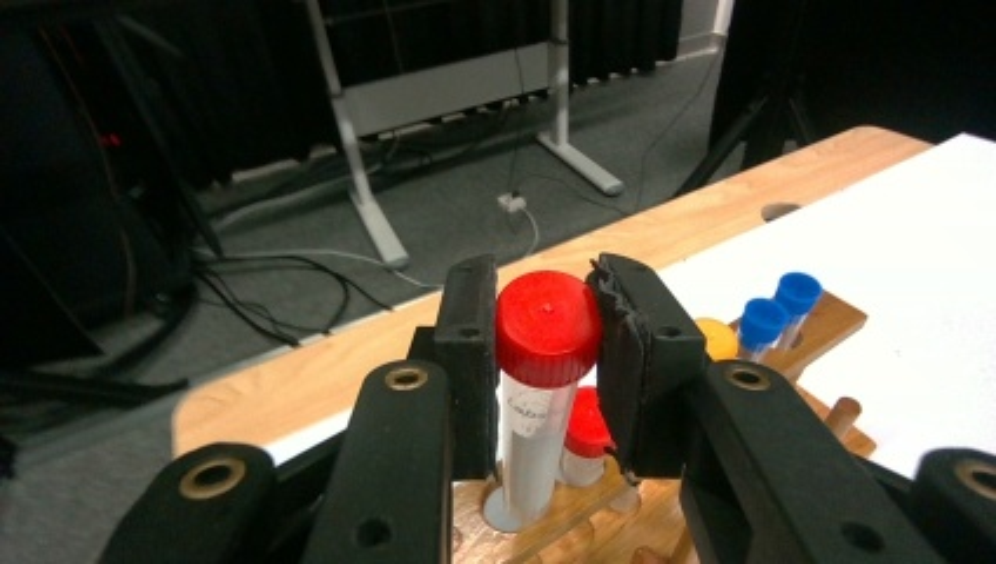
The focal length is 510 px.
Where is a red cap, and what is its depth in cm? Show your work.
Position in the image: (548, 323)
Edge pixels: (548, 271), (548, 386)
Apparent span = 386 - 271 = 115 px
True span ≈ 2.3 cm
Distance from the camera = focal length * true span / apparent span = 510 * 2.3 / 115 = 10.2 cm
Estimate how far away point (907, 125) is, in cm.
113.3
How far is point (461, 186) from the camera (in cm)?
177.1
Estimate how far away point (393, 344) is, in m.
0.399
